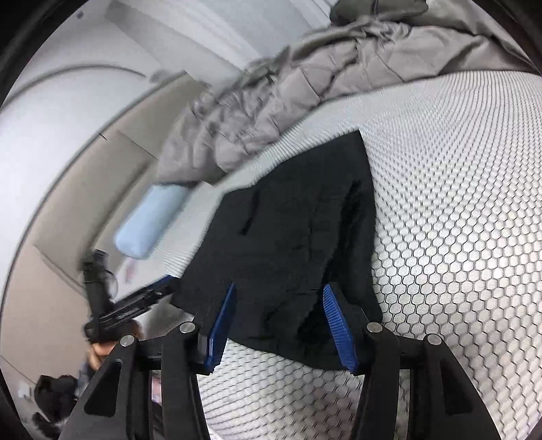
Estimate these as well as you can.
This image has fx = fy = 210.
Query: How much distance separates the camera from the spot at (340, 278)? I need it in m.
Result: Approximately 0.15 metres.
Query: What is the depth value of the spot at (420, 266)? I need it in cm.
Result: Looks like 13 centimetres.
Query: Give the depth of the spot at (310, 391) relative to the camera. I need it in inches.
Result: Looks like 5 inches.
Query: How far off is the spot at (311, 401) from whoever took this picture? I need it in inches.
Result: It's roughly 4 inches from the lens.
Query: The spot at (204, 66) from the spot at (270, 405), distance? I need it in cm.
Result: My estimate is 244 centimetres.
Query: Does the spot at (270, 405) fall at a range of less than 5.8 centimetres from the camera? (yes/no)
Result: no
